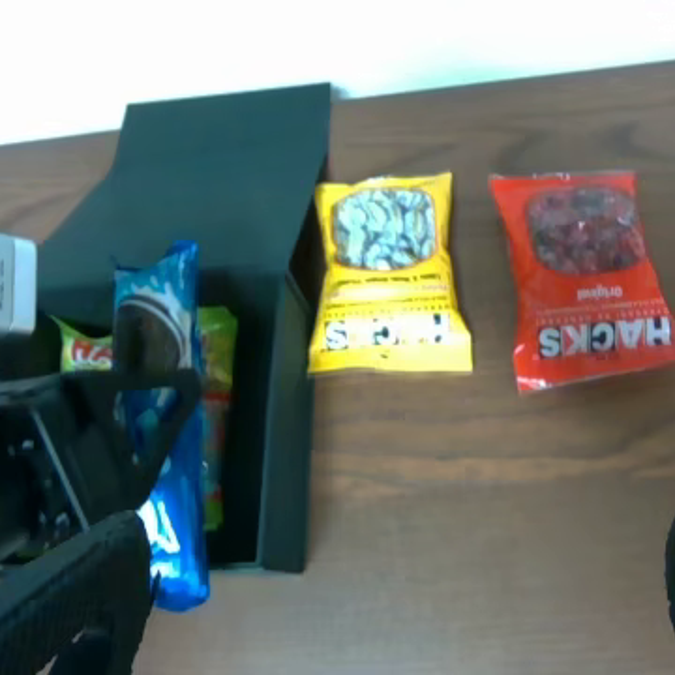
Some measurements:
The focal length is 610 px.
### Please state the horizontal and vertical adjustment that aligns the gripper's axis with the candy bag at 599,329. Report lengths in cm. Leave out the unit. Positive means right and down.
13.2, 9.5

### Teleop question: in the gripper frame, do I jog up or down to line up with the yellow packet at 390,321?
down

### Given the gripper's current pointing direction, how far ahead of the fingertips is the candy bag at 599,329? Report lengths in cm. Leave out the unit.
30.3

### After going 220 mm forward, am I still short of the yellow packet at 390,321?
Yep

